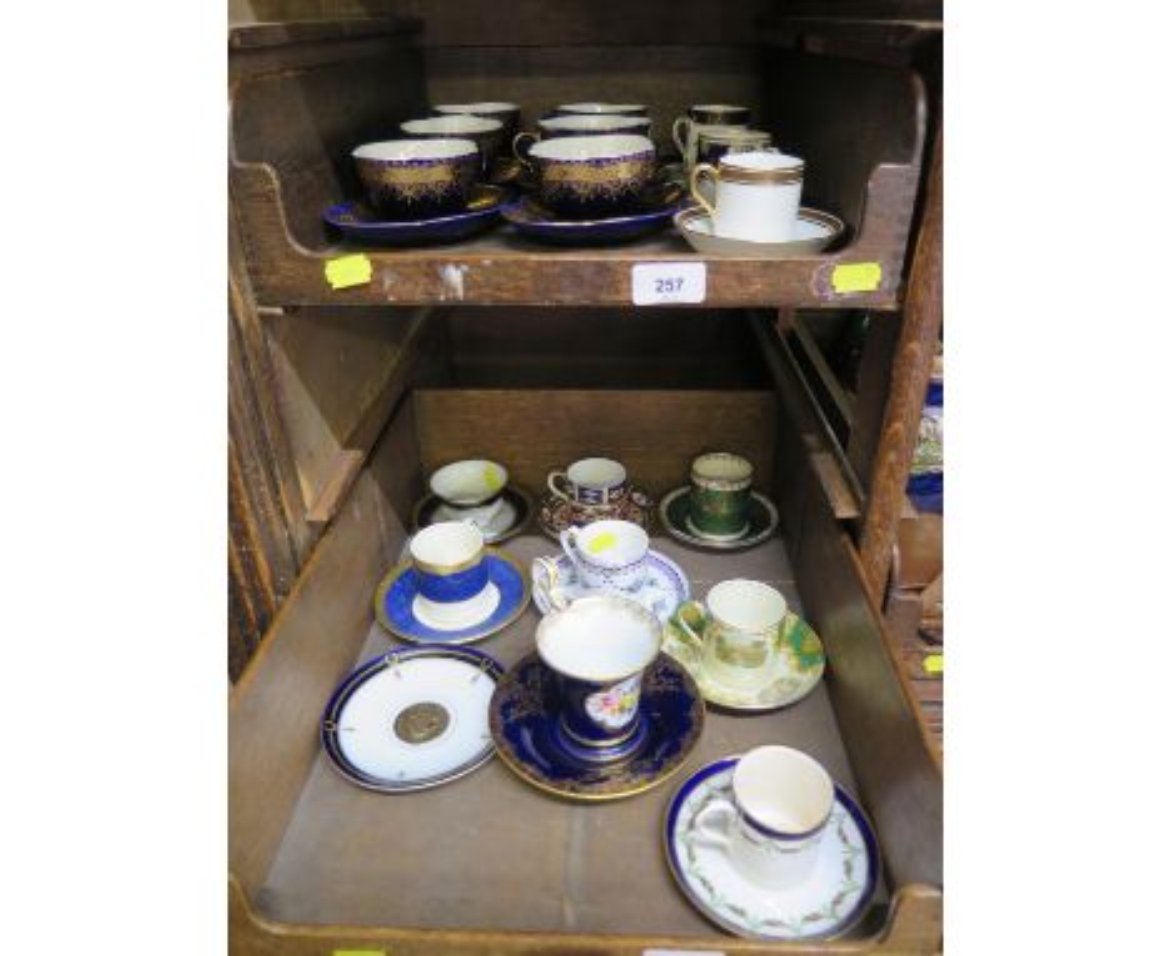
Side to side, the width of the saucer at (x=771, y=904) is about 4.7 inches.
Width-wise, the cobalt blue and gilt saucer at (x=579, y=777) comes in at 5.1 inches.
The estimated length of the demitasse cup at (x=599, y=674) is 4.0 inches.
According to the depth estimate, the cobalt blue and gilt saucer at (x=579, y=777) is 25.3 inches from the camera.
